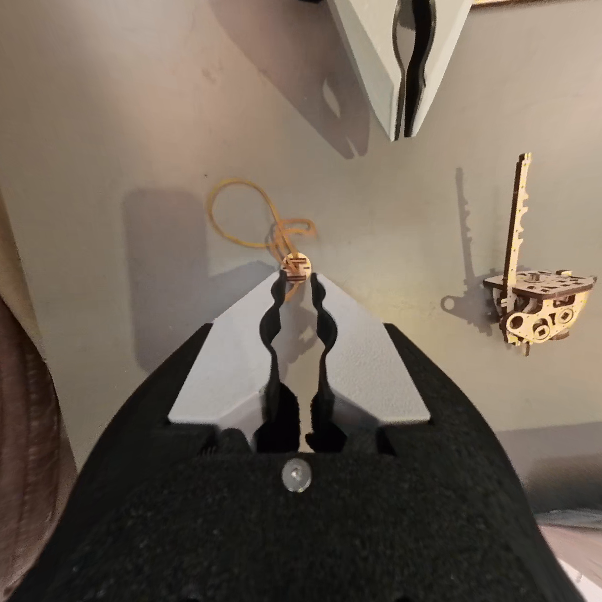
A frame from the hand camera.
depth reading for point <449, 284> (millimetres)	181
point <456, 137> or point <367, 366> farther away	point <456, 137>
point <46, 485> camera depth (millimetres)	228
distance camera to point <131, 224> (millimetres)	166
